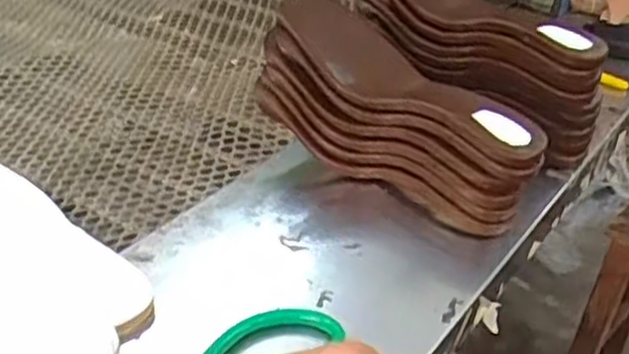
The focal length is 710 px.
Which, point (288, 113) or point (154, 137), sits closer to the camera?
point (288, 113)

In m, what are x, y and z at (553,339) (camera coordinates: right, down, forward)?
(0.509, 0.347, 1.464)

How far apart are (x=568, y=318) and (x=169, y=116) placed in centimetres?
111.8

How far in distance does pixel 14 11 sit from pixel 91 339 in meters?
0.660

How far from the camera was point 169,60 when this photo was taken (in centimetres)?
85.0

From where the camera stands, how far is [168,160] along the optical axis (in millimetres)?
681

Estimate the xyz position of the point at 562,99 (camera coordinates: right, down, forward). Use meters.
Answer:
(0.211, -0.067, 0.596)

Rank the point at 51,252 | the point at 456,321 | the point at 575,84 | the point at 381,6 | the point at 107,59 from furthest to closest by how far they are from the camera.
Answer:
the point at 107,59 → the point at 381,6 → the point at 575,84 → the point at 51,252 → the point at 456,321

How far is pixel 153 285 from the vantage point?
0.497 metres

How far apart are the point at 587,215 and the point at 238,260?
141.1 centimetres

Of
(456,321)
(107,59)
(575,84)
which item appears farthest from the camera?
(107,59)

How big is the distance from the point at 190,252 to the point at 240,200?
0.255 ft

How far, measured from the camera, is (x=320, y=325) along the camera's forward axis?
46.1cm

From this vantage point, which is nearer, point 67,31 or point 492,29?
point 492,29

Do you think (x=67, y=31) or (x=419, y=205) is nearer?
(x=419, y=205)

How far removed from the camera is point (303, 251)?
0.527 metres

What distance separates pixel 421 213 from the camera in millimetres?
589

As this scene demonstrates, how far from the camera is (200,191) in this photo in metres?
0.639

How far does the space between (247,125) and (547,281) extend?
3.582ft

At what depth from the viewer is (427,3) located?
2.107 ft

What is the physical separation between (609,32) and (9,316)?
2.314 ft

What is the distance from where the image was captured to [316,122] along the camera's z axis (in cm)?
60.8

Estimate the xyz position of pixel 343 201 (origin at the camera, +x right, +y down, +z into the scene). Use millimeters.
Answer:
(26, 22, 622)
